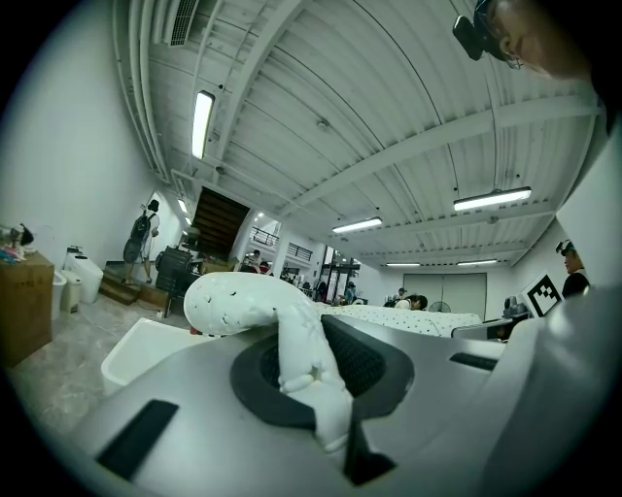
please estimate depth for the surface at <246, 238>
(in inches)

Approximately 129.8 inches.

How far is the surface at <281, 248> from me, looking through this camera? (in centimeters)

Looks like 355.0 centimeters.

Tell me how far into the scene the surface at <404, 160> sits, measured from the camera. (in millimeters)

Its depth is about 1533 millimeters.

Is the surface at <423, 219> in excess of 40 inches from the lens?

Yes.

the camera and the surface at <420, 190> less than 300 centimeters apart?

Yes.

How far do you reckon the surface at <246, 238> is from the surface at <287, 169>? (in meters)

About 1.903 meters apart.

